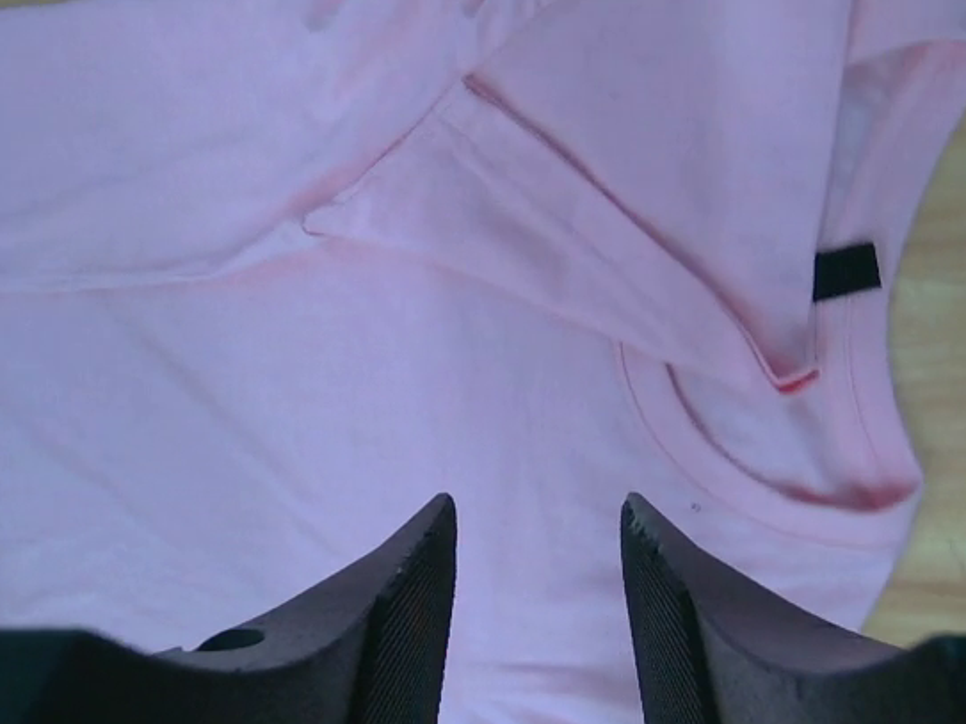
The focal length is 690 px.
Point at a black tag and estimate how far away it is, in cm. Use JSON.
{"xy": [849, 273], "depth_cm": 22.8}
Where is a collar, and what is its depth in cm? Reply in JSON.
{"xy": [765, 495], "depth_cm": 25.6}
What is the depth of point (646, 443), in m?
0.263
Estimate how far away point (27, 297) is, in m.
0.315
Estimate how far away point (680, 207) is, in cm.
23.7
